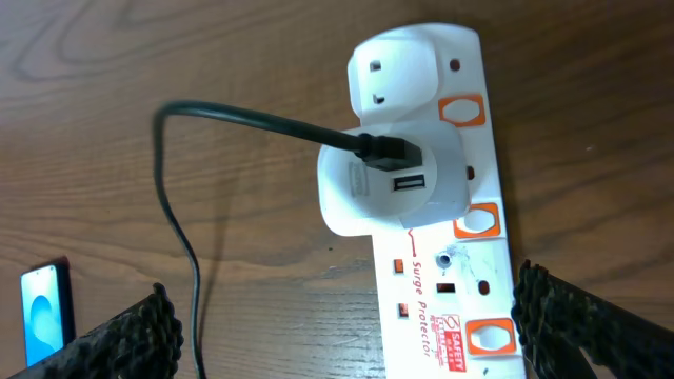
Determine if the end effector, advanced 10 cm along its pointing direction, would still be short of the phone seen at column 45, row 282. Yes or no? Yes
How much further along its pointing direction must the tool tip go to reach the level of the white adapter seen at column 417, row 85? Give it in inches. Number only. 4.2
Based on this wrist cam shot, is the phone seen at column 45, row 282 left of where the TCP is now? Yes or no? Yes
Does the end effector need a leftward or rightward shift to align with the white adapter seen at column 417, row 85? right
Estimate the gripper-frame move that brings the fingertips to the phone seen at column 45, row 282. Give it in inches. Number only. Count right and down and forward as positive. [-11.4, 6.2, 7.7]
